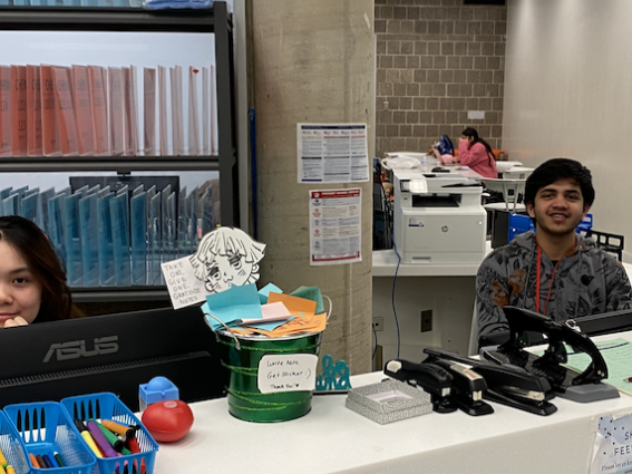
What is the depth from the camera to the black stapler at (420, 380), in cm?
131.2
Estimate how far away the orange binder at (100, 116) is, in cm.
277.1
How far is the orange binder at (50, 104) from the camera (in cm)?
274.2
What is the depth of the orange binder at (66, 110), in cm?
275.2
